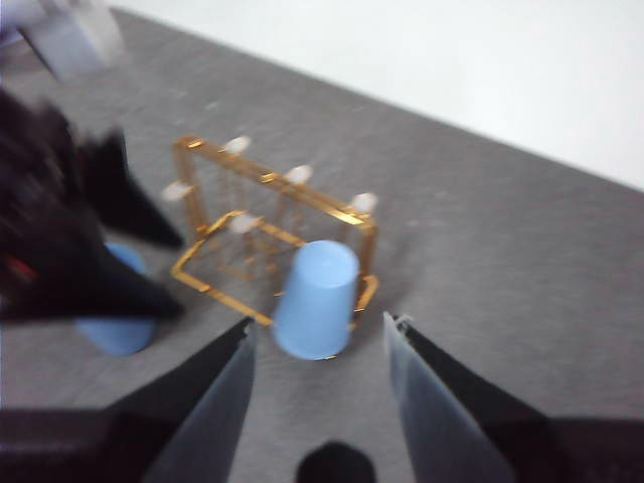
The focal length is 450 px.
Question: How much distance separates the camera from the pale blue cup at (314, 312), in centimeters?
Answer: 41.5 cm

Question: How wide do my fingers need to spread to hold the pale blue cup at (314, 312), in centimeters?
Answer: 6.9 cm

